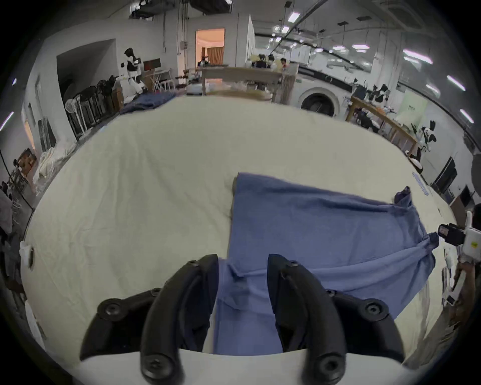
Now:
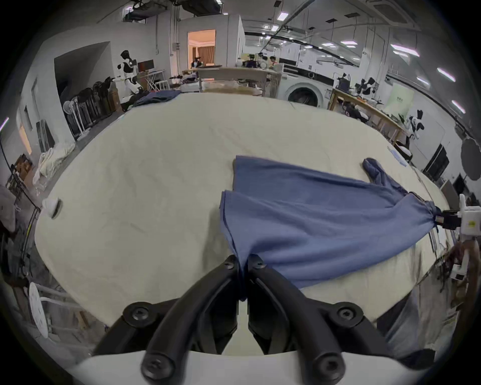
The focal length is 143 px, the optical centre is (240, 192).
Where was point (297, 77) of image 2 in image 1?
[313, 81]
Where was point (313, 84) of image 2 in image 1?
[329, 89]
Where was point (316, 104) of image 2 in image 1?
[331, 113]
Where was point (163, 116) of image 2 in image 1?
[139, 133]
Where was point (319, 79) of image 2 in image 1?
[337, 85]
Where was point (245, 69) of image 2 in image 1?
[254, 69]
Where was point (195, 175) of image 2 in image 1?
[153, 275]
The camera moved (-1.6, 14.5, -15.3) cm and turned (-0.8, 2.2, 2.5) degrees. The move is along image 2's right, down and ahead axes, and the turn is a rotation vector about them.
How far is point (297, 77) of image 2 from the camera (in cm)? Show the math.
In image 1: (313, 81)
Lens distortion: too large to triangulate
Depth ≈ 104.2 cm
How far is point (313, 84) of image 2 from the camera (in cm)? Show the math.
In image 1: (329, 89)
Lens distortion: too large to triangulate
Depth ≈ 106.6 cm
